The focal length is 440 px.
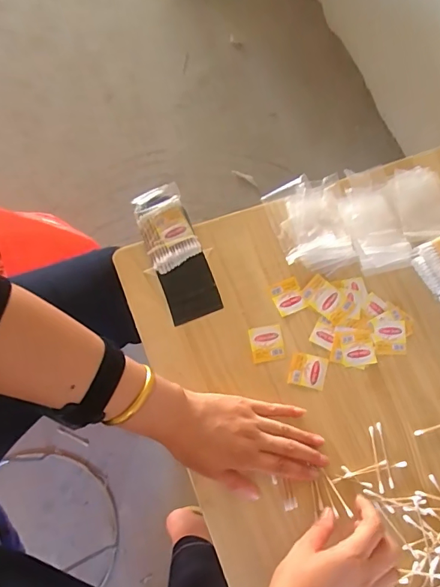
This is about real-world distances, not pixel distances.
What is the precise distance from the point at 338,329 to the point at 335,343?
0.02 m

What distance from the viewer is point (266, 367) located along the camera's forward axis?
1.658 ft

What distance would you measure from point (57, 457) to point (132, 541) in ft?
0.79

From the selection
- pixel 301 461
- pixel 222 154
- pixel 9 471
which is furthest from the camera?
pixel 222 154

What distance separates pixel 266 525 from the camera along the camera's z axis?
0.43m

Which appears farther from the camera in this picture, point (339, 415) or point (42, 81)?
point (42, 81)

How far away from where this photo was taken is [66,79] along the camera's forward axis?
1.31m

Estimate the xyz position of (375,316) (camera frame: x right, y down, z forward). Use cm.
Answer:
(19.7, 3.5, 52.4)

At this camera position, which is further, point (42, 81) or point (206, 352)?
point (42, 81)

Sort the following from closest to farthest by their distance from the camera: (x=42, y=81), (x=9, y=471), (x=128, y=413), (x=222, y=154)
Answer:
(x=128, y=413) < (x=9, y=471) < (x=222, y=154) < (x=42, y=81)

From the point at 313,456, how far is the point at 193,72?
3.921ft

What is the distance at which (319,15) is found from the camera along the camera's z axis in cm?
138.0

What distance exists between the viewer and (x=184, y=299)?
547mm

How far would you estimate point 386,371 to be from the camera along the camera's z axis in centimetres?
49.5

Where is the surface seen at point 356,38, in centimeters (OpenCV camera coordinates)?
(41.4, -71.9, 135.1)

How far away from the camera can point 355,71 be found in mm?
1314

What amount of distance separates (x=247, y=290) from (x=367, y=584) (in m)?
0.34

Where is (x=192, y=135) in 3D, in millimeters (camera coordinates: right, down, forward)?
(-60, -406, 1264)

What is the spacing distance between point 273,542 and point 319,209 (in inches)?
15.87

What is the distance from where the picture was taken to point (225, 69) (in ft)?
4.41

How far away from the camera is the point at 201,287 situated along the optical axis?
55.1 cm

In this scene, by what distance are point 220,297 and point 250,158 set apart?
2.443 ft

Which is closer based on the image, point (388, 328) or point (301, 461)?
point (301, 461)
